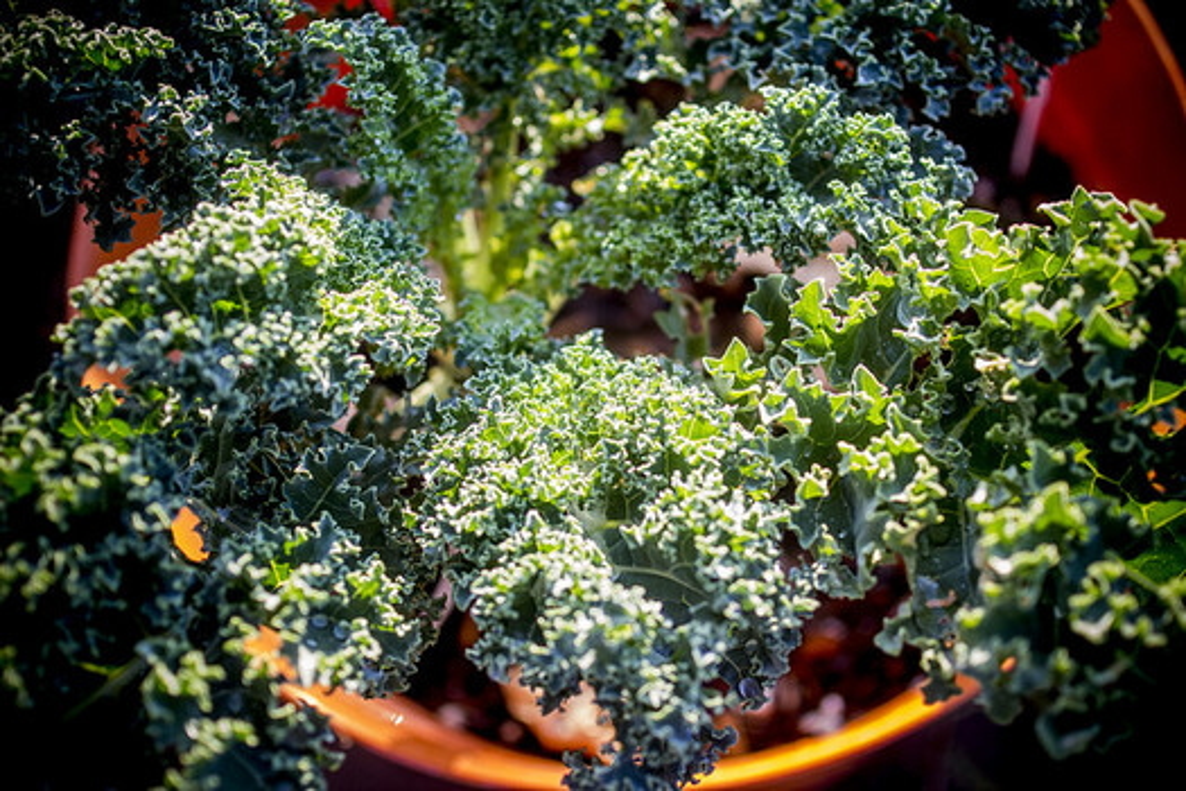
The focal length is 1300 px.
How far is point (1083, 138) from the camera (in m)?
0.550
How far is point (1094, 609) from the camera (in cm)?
35.1
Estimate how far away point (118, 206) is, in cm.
45.0
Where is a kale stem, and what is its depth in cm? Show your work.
Pixel: (498, 202)
Endpoints: (489, 294), (511, 102)
Size in the image = √((511 - 489)² + (294 - 102)²) = 193 px
Actual size ≈ 8.2 cm
Depth = focal length · actual size / size in the image = 1300 · 8.2 / 193 = 55.2 cm
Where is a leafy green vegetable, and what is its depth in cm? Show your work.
Pixel: (757, 186)
Endpoints: (572, 227), (952, 145)
Size in the image = √((952 - 572)² + (227 - 145)²) = 389 px
Actual size ≈ 13.6 cm
Depth = focal length · actual size / size in the image = 1300 · 13.6 / 389 = 45.4 cm
